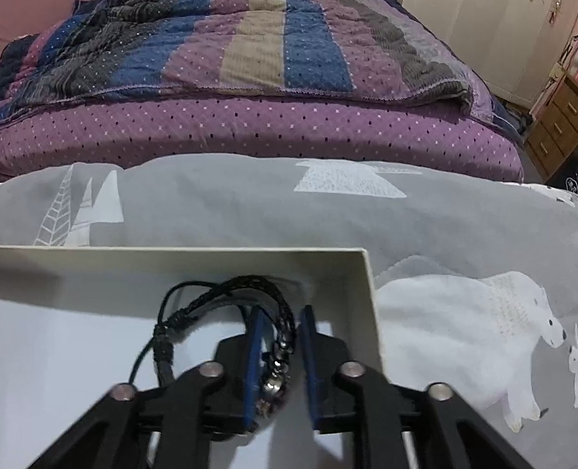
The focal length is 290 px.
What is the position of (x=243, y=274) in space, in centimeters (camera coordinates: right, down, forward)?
(-2.0, 1.8, 12.7)

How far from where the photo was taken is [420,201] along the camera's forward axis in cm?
17.6

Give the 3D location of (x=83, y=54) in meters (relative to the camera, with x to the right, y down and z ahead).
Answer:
(-0.766, -0.687, 0.733)

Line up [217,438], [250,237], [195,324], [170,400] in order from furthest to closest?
[250,237]
[195,324]
[217,438]
[170,400]

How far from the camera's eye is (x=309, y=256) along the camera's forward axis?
0.385ft

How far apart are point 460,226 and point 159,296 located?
0.185 m

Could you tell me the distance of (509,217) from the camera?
179 mm

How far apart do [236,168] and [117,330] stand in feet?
0.387

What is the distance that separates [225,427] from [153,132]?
0.694 m

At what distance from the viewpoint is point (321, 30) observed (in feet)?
2.649

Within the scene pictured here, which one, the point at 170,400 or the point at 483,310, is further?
the point at 483,310

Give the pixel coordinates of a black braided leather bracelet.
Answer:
(232, 287)

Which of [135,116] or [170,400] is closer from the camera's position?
[170,400]

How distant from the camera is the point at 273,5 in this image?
0.931 m

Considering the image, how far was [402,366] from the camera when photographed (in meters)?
0.124

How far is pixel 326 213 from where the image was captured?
16.3 centimetres

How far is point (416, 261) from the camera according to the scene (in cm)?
15.4

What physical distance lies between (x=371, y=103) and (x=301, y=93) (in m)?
0.175
